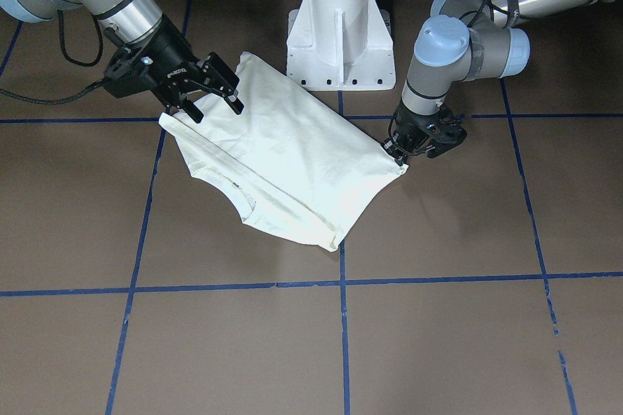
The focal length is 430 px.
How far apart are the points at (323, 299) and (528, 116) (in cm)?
65.0
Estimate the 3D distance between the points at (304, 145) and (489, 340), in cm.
55.9
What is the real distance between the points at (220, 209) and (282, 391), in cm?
38.4
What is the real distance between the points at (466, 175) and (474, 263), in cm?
20.9
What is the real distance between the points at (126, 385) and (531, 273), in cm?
77.5
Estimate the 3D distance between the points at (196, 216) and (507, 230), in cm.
64.1
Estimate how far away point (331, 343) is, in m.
0.79
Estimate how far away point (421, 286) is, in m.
0.84
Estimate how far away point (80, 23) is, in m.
1.08
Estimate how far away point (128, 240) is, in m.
0.85
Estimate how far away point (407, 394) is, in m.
0.75
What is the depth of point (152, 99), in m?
0.99
